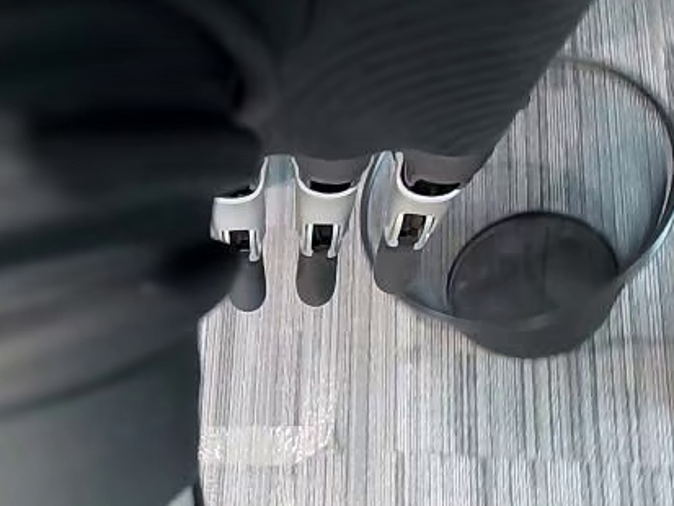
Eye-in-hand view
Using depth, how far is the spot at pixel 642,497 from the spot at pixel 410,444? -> 23.1 cm
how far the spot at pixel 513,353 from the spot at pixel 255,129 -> 55.4 cm
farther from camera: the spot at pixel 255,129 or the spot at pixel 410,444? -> The spot at pixel 410,444
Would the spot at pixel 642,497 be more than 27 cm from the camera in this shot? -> Yep
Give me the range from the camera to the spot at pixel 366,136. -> 8.2 cm
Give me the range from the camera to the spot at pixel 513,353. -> 56.2 cm
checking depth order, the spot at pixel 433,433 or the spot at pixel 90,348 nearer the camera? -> The spot at pixel 90,348
